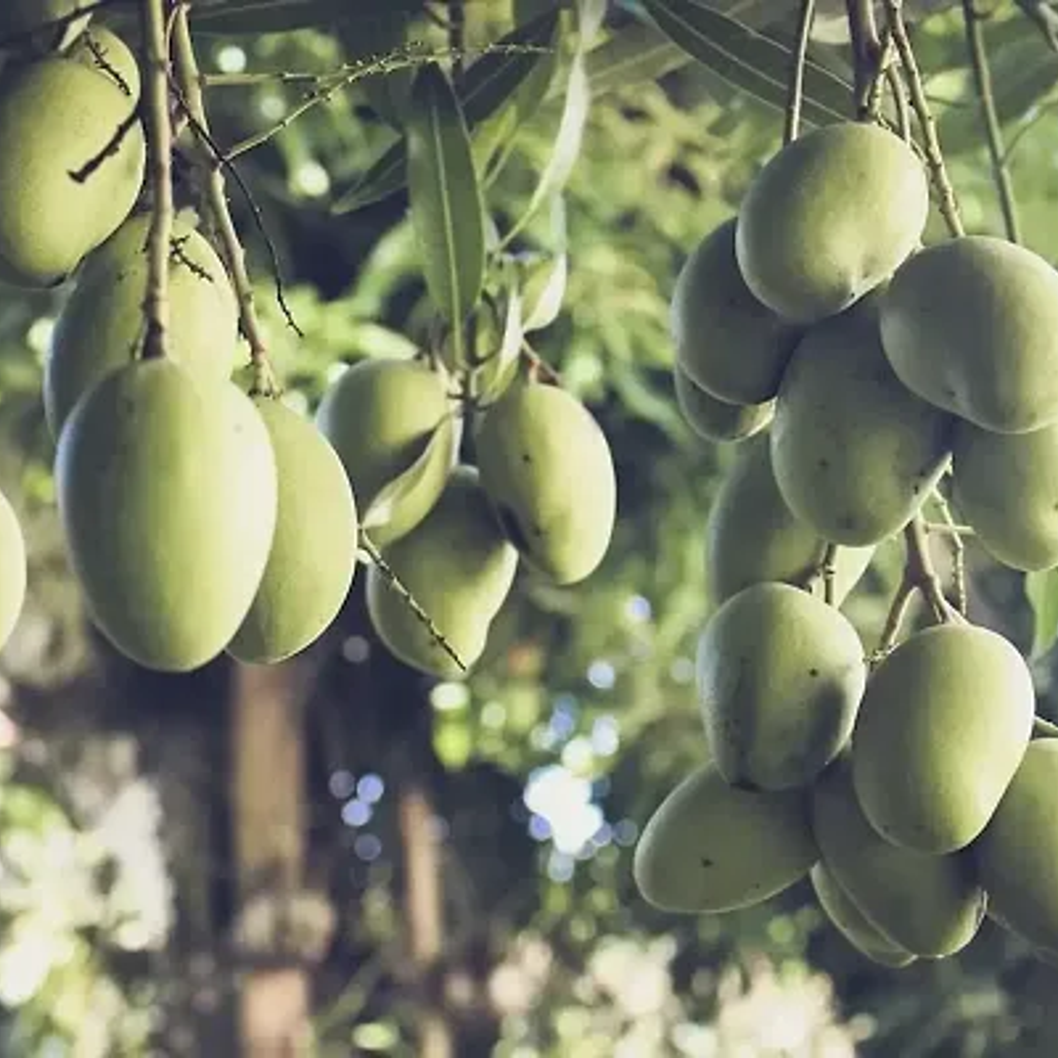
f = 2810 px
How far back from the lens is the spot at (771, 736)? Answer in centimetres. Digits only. 119.8
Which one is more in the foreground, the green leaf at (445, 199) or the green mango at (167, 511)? green mango
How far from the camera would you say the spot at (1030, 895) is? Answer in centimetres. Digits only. 118.1
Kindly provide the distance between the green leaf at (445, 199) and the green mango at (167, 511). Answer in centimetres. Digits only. 34.2
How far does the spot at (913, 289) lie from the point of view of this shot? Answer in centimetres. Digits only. 114.4
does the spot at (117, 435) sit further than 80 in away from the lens No.
